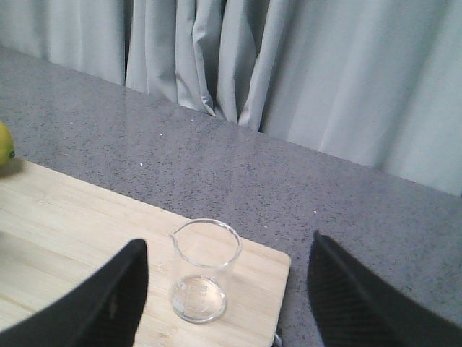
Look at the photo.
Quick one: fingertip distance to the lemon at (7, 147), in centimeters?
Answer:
33 centimeters
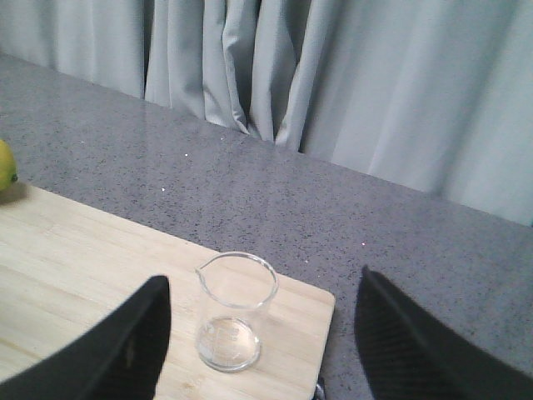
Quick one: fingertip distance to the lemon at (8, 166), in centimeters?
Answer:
33 centimeters
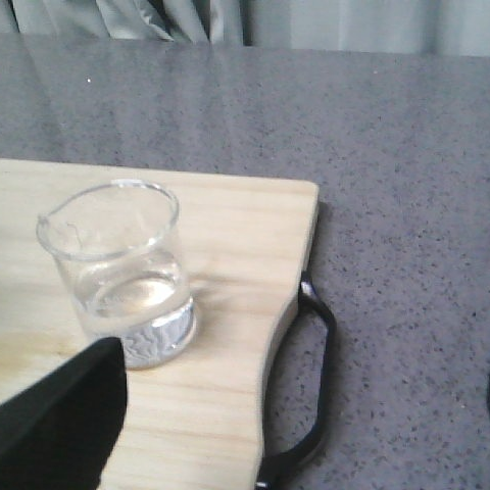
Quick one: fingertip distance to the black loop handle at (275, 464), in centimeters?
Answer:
8 centimeters
